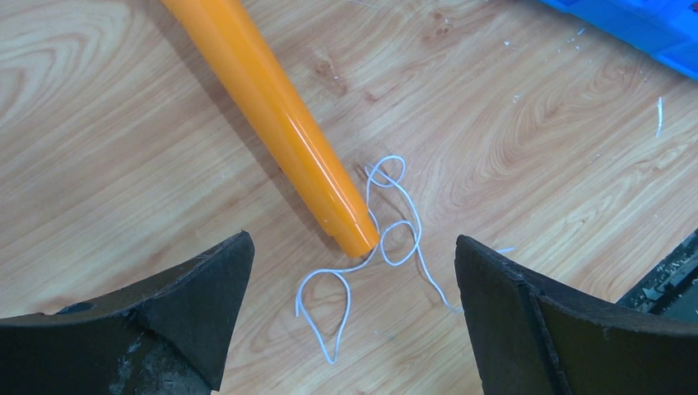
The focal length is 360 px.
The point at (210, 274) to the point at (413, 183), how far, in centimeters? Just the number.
17.3
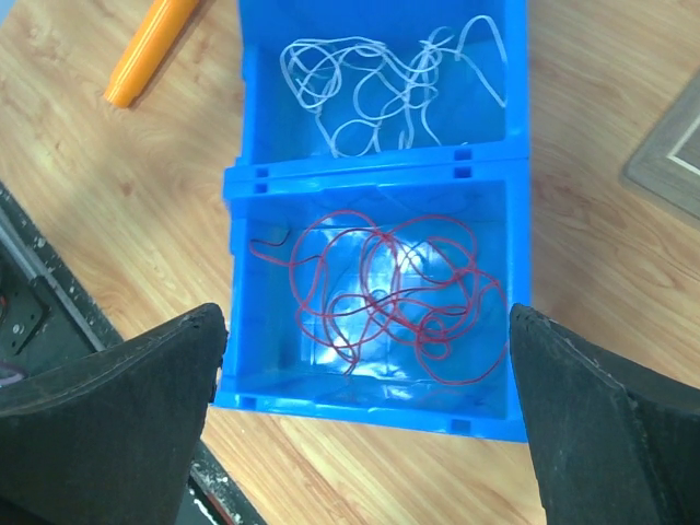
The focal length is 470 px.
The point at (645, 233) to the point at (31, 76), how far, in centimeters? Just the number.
71.3
